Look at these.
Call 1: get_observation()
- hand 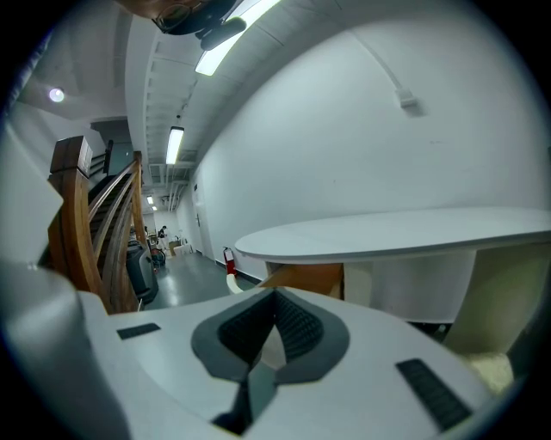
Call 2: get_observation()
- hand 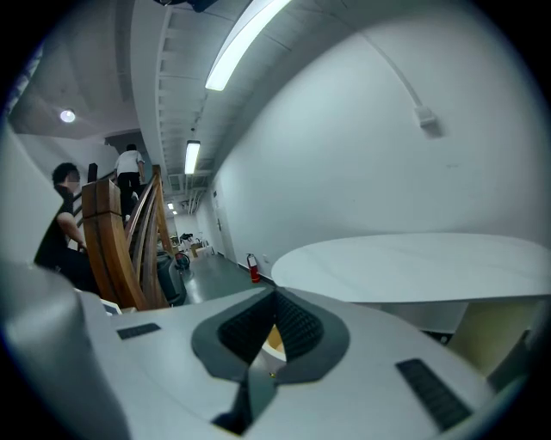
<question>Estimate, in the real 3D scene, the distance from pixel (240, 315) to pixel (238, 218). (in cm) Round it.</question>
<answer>About 221 cm apart.</answer>
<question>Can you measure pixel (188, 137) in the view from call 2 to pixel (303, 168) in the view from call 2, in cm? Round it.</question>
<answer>About 215 cm, straight-line.</answer>
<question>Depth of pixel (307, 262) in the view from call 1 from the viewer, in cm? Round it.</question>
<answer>22 cm or so.</answer>
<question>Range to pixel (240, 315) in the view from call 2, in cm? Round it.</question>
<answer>It's roughly 7 cm from the lens.</answer>
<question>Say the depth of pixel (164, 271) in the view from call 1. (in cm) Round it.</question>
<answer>I'd estimate 227 cm.</answer>
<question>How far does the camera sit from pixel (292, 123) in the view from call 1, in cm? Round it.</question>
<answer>Roughly 84 cm.</answer>
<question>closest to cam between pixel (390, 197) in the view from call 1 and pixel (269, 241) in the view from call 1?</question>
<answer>The closer one is pixel (269, 241) in the view from call 1.</answer>
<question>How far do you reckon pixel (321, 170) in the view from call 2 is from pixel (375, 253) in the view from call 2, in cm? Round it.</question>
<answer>It's about 66 cm.</answer>
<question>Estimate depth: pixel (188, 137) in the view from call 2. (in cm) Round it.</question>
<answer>Approximately 174 cm.</answer>
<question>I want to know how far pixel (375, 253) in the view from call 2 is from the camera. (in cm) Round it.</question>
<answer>Its depth is about 44 cm.</answer>
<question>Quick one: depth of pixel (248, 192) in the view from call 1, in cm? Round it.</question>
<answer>133 cm or so.</answer>
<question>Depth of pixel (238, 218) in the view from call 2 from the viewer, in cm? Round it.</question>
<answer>Maybe 218 cm.</answer>
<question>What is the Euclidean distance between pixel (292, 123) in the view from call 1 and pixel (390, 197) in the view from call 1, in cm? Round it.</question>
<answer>My estimate is 83 cm.</answer>
